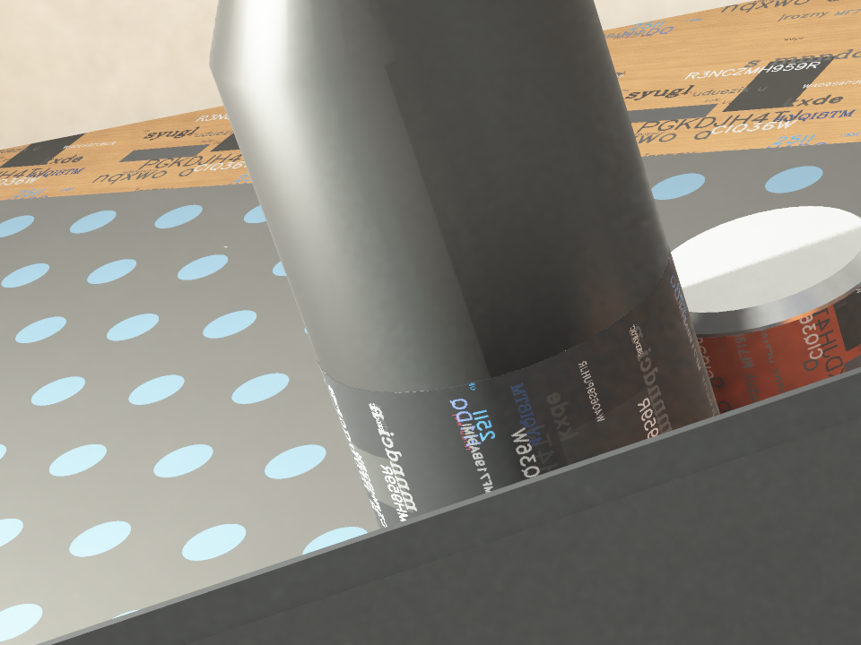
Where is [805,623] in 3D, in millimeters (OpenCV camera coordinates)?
(69, 56, 510)

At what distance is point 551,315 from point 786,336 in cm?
9.4

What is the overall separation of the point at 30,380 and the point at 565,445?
54.1 cm

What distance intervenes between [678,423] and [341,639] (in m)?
0.15

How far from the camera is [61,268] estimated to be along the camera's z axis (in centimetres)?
124.0

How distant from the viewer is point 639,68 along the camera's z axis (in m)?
3.30

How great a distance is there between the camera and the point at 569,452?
0.63m

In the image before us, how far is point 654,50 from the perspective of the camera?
3.34 m

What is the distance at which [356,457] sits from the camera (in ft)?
2.15

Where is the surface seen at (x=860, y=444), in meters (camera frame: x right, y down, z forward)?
(0.080, 0.023, 0.513)

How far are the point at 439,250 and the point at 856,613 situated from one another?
0.462ft

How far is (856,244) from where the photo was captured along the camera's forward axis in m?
0.70

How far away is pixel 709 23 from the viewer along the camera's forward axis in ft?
11.05

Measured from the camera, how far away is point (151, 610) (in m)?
0.52

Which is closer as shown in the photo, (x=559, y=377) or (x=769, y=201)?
(x=559, y=377)

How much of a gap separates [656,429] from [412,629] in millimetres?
138

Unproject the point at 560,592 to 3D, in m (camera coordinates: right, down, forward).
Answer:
(0.024, 0.050, 0.513)

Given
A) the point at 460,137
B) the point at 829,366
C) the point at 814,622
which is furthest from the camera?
the point at 829,366

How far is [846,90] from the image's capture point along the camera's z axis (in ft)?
9.94

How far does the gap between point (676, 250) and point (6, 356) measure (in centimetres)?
49.5

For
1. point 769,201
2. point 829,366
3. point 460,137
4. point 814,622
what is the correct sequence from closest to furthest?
point 814,622
point 460,137
point 829,366
point 769,201

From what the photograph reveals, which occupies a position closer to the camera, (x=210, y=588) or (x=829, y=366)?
(x=210, y=588)

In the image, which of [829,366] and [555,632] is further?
[829,366]
